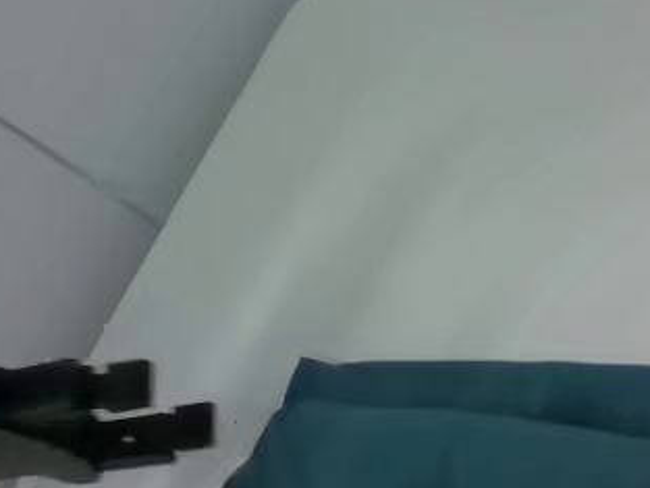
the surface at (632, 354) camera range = 434 millimetres
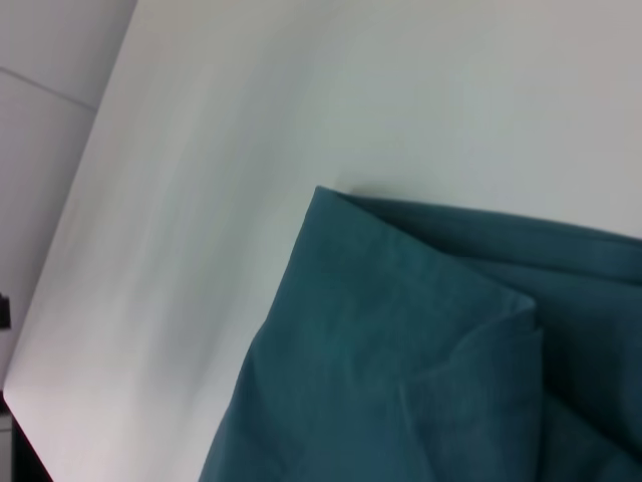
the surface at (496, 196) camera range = 288 millimetres
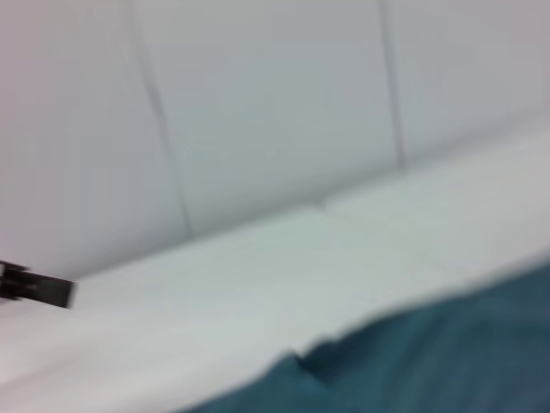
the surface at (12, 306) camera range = 817 millimetres
